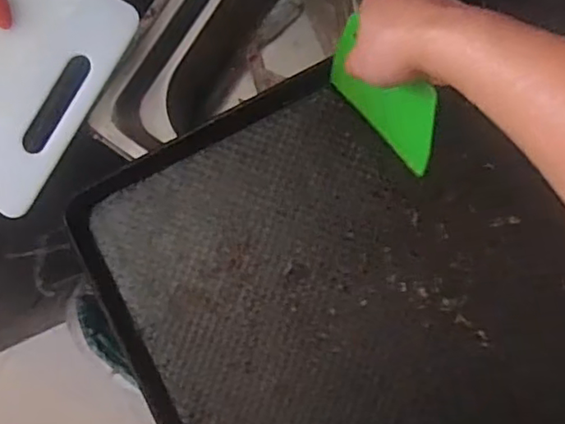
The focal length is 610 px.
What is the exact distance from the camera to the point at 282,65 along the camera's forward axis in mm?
795

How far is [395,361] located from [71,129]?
0.360m

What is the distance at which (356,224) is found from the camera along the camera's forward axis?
0.593 meters

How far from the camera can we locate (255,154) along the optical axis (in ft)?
1.916

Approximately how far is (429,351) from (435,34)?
0.991 feet

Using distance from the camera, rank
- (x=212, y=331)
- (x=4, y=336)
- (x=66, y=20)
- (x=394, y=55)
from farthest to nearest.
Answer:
(x=4, y=336), (x=212, y=331), (x=66, y=20), (x=394, y=55)

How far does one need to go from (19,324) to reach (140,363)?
292 mm

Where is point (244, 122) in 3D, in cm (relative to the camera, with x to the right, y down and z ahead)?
(-3.8, -8.6, 58.2)

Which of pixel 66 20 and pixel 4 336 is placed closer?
pixel 66 20

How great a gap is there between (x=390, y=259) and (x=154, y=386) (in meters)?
0.249

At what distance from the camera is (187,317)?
566mm

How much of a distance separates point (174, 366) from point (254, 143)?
0.224 m

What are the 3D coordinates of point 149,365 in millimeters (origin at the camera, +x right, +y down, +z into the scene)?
(-126, 144, 559)

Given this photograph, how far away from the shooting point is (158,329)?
56.4 cm

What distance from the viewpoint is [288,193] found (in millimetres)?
589

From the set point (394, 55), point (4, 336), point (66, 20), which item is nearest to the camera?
point (394, 55)

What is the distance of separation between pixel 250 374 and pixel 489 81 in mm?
333

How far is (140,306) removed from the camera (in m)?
0.566

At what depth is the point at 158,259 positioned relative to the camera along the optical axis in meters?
0.565

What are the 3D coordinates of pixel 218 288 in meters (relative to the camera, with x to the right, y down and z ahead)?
(-0.062, 0.072, 0.571)

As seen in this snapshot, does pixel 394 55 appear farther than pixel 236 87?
No

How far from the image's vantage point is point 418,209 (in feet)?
1.944
